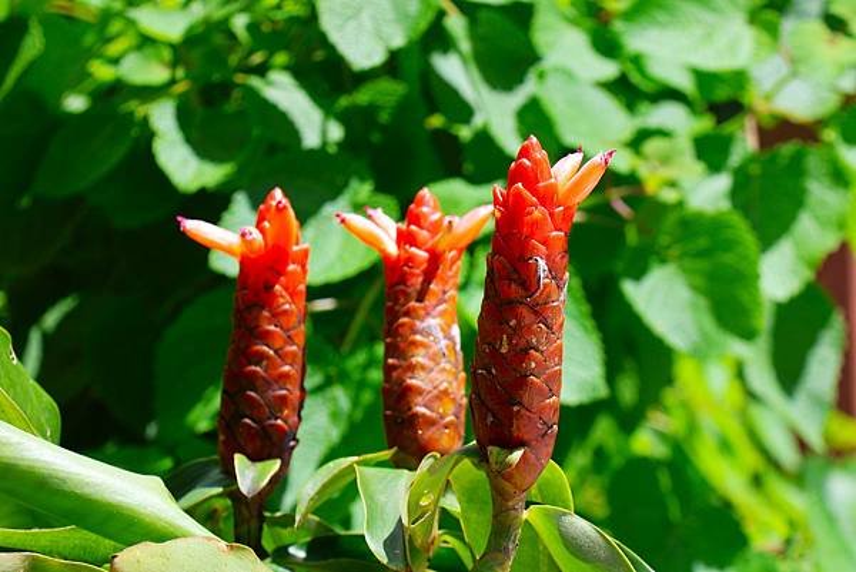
(1) What's the depth to the broad green leaf at (799, 363)? Write numbers in words.
Solution: ninety-four centimetres
